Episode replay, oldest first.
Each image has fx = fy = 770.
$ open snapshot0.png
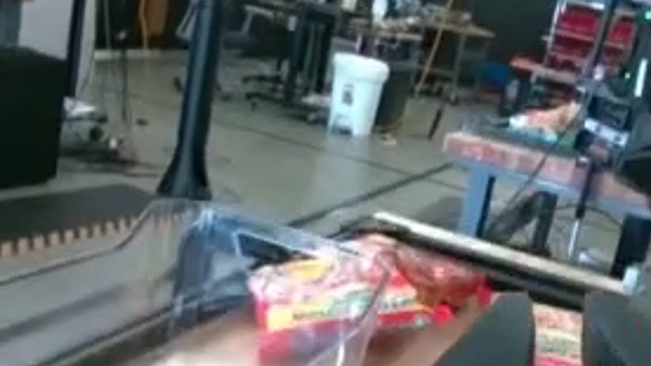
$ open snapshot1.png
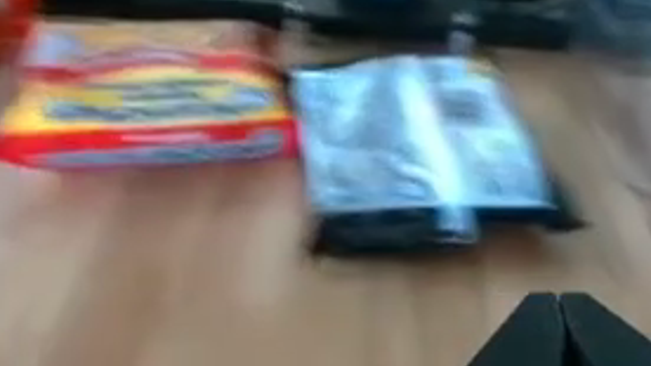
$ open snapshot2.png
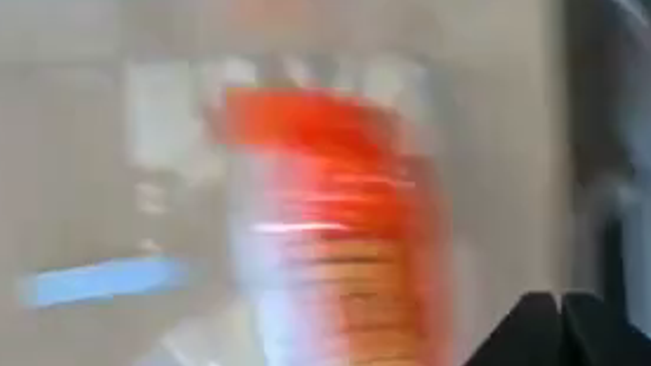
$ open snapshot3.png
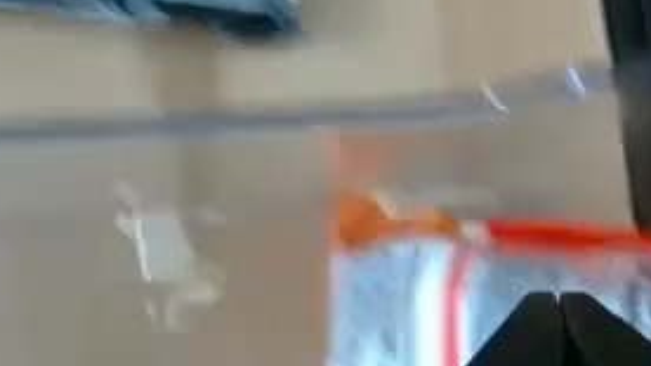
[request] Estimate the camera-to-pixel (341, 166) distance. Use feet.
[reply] 0.7
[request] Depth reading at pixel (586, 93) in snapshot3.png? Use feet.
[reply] 0.7
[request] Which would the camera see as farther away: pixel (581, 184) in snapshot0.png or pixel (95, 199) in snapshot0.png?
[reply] pixel (95, 199) in snapshot0.png
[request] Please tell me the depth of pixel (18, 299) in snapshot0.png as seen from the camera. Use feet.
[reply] 1.6
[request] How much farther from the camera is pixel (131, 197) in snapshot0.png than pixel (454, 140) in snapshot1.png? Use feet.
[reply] 11.5
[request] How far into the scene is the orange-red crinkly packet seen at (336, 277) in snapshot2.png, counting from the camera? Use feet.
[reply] 0.8
